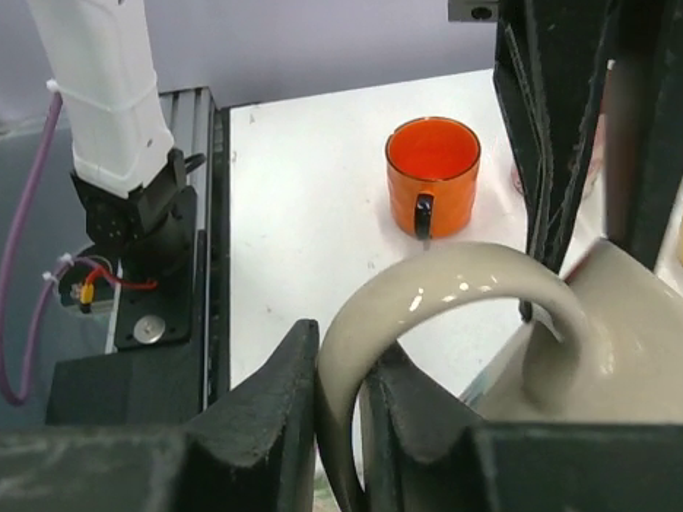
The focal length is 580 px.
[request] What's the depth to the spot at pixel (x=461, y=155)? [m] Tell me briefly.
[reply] Relative to the camera, the spot at pixel (x=461, y=155) sits at a depth of 0.553 m.
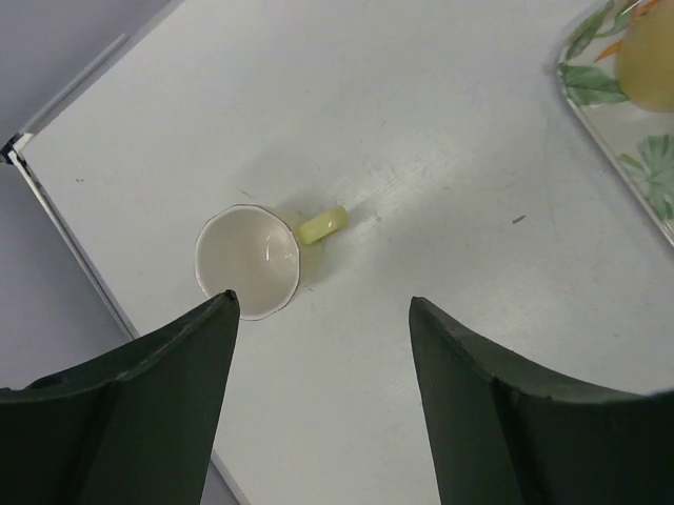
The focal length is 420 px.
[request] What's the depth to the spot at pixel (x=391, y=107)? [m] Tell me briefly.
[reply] Relative to the camera, the spot at pixel (x=391, y=107) sits at a depth of 0.375 m.
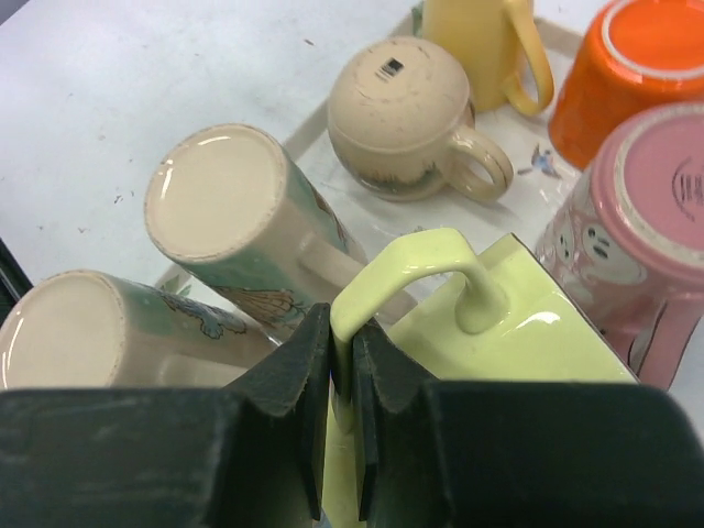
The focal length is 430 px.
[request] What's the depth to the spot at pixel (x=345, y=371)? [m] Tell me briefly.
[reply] Relative to the camera, the spot at pixel (x=345, y=371) sits at a depth of 0.120 m.
